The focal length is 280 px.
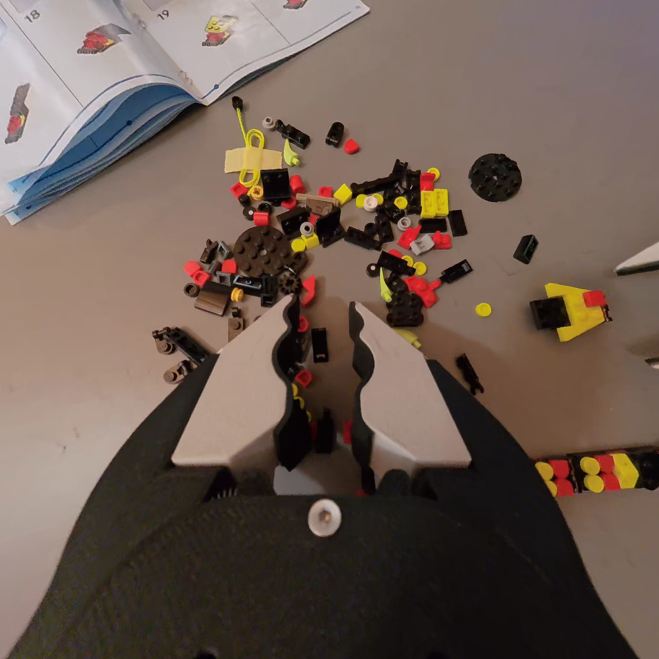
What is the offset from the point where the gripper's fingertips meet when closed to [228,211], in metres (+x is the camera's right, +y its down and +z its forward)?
(-0.060, -0.056, 0.011)

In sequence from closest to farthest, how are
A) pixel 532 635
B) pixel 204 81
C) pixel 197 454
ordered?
1. pixel 532 635
2. pixel 197 454
3. pixel 204 81

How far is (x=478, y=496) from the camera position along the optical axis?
2.24 inches

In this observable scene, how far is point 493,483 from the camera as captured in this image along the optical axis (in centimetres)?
5.9

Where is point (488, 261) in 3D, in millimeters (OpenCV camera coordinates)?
(95, -40, 165)

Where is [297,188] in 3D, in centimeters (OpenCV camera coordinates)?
(-1.9, -8.2, 16.2)

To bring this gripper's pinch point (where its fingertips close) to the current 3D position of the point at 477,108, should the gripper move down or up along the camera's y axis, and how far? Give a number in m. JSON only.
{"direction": "up", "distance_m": 0.132}

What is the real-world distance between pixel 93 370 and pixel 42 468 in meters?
0.051

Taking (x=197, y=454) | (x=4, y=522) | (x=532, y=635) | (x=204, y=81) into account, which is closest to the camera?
(x=532, y=635)

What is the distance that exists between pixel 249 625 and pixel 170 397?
0.058 meters

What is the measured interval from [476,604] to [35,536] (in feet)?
0.632

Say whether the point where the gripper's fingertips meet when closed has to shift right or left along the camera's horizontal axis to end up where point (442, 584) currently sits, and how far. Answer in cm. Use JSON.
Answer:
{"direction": "right", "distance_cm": 1.7}

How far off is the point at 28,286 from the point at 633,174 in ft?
1.213

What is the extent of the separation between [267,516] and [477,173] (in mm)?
206

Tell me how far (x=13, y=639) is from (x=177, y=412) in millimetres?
161

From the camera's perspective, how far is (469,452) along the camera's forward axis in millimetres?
65

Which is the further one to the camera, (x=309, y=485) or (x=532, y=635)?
(x=309, y=485)

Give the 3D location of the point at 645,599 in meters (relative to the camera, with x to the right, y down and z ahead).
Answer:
(0.155, 0.132, 0.136)

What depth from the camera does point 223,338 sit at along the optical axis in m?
0.151

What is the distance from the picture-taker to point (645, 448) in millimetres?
143

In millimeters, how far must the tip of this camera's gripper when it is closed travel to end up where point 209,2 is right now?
225

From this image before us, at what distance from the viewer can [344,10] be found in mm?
192

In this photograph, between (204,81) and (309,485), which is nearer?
(309,485)

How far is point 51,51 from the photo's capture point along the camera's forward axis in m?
0.148

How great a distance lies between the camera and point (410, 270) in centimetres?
15.5

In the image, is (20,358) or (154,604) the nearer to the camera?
(154,604)

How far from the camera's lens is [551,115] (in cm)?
18.4
